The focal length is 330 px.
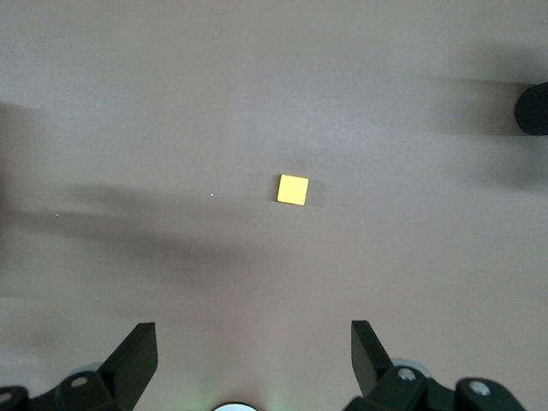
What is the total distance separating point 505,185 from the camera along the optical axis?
643 mm

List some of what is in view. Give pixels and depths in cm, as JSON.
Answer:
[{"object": "yellow block", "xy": [293, 189], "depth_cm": 60.3}]

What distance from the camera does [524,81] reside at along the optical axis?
61.5 cm

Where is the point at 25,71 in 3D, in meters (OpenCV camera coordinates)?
(-0.476, -0.257, 0.623)

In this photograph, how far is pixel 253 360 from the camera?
0.703m

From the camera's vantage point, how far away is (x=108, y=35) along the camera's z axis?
0.612 m

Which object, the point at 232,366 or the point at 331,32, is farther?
the point at 232,366

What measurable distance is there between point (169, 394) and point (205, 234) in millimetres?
370

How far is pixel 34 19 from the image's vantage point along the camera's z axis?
23.97 inches

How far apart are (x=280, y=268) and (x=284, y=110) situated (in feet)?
1.024

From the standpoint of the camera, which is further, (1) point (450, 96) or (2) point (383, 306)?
(2) point (383, 306)

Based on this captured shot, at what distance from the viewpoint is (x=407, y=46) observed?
61.0 cm

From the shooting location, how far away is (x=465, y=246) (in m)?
0.662

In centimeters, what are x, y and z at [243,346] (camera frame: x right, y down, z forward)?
(-6.9, 29.5, 69.9)

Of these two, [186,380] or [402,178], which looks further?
[186,380]

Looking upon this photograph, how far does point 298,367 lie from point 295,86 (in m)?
0.577

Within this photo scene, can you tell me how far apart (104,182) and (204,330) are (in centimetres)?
36.3

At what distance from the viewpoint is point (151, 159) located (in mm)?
645
